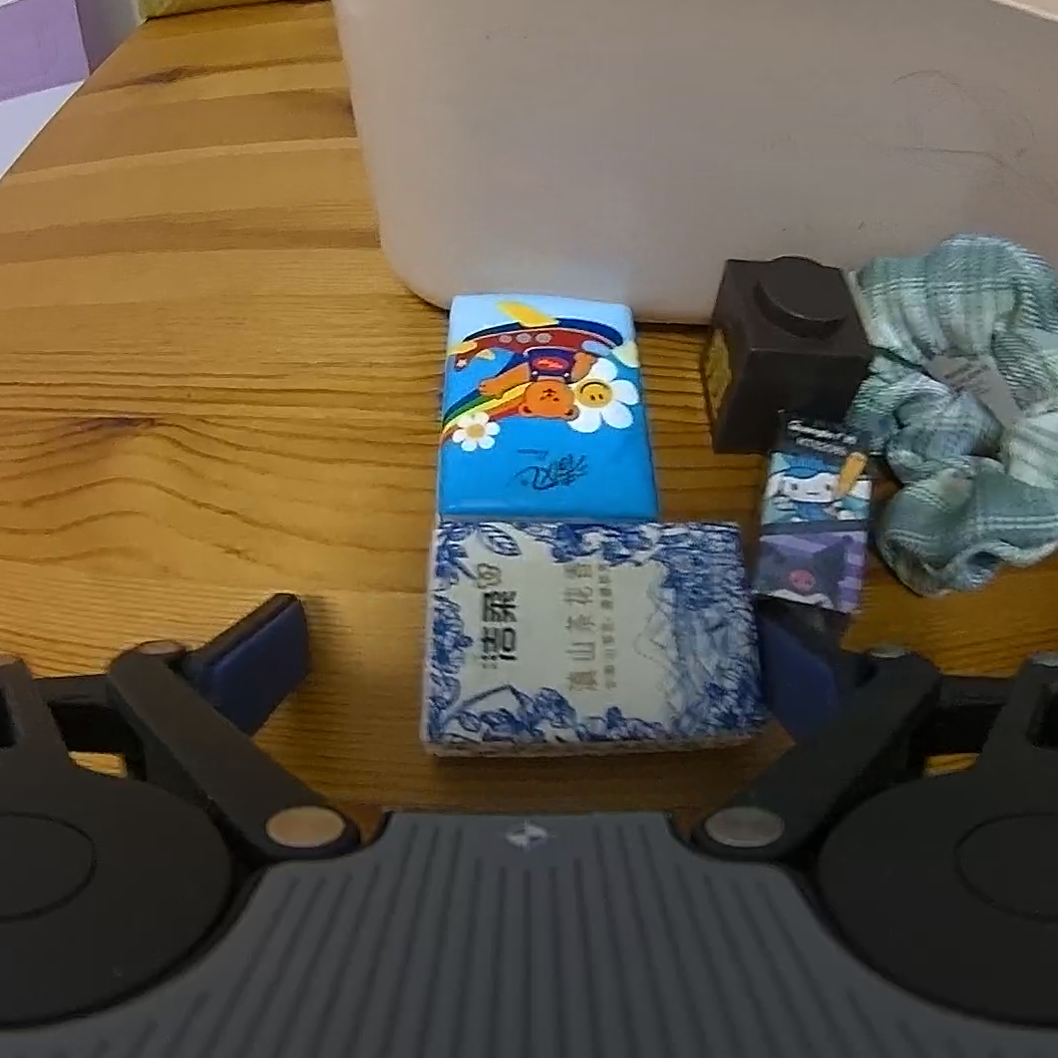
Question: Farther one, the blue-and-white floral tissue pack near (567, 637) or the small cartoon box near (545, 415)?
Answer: the small cartoon box

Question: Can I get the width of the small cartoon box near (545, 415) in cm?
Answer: 4.6 cm

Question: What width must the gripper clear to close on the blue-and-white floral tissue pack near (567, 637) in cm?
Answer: 6.2 cm

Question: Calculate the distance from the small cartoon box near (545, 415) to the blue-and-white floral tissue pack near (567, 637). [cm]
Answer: 5.2 cm

